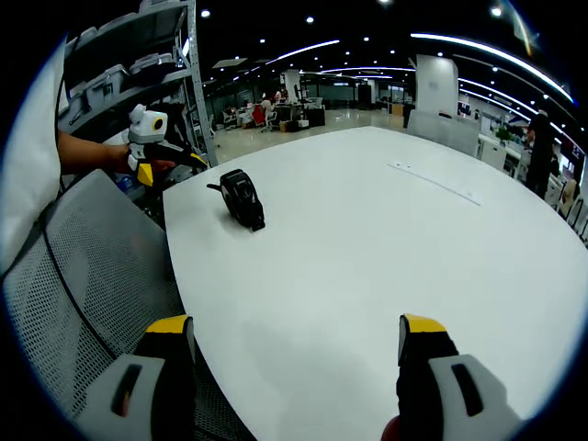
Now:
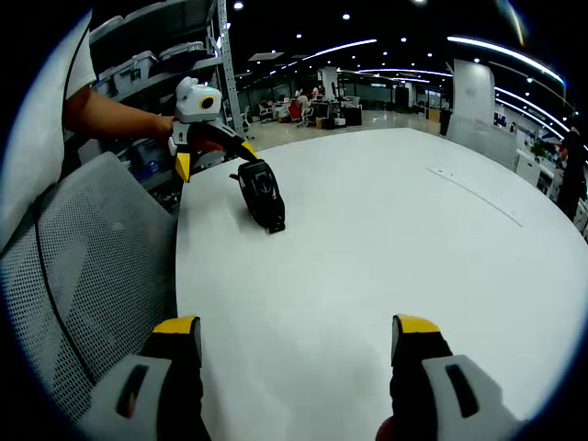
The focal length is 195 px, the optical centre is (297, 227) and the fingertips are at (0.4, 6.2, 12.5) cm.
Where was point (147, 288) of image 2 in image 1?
[148, 293]
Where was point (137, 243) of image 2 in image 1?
[133, 253]
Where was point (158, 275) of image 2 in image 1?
[156, 281]
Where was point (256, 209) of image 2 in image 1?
[239, 213]
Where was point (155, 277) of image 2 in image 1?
[154, 282]
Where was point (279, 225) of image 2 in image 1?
[260, 224]
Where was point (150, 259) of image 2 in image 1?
[146, 266]
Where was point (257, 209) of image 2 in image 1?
[239, 212]
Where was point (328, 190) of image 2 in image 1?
[299, 191]
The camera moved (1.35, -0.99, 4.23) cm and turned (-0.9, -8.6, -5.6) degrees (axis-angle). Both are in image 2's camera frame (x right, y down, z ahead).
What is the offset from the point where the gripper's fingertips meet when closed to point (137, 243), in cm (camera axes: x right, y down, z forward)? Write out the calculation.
In image 1: (133, 253)
Lens distortion: significant, but it mostly cancels in the depth
With the camera's turn undone = (133, 253) rotated by (0.9, 8.6, 5.6) degrees = (176, 234)
Disparity in x = 176 − 137 = 39 px
Pixels from centre = 176 − 297 = -121 px
Depth = (focal length × move right − pixels from centre × move ahead) ÷ disparity = (195 × 1.35 − (-121) × 4.23) ÷ 39 = (263.25 − (-511.83)) ÷ 39 = 775.08 ÷ 39 = 19.9 cm
Right of the camera ≈ -21.8 cm
Down from the camera ≈ 2.2 cm
Offset = (right, down, depth) − fingertips = (-21.8, 2.2, 19.9) − (0.4, 6.2, 12.5) = (-22.2, -4.0, 7.4) cm
Would closing now pinch that exact spot? no
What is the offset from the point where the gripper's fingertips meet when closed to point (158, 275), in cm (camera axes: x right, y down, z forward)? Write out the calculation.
In image 1: (156, 281)
Lens distortion: too large to triangulate
Depth ≈ 21.1 cm
Right of the camera ≈ -19.0 cm
Down from the camera ≈ 6.5 cm
Offset = (right, down, depth) − fingertips = (-19.0, 6.5, 21.1) − (0.4, 6.2, 12.5) = (-19.4, 0.3, 8.6) cm
Would closing now pinch that exact spot? no
